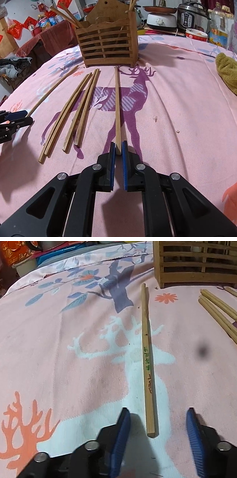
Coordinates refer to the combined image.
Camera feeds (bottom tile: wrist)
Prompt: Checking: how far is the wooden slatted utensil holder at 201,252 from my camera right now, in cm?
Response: 20.3 centimetres

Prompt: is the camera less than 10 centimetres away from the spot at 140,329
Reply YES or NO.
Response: NO

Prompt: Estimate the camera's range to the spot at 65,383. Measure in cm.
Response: 15.5 centimetres

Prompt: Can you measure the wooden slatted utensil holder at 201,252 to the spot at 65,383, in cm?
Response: 24.9 centimetres

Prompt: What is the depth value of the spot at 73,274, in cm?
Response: 34.9 centimetres

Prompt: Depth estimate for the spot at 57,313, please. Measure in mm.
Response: 238 millimetres

